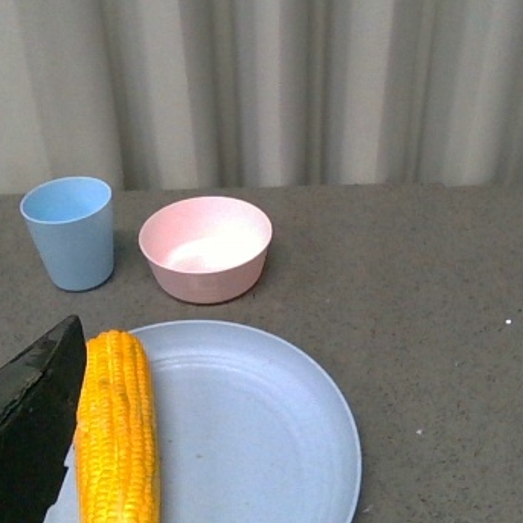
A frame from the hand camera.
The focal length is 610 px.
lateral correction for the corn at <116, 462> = left
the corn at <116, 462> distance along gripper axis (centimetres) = 14
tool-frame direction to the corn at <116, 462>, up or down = down
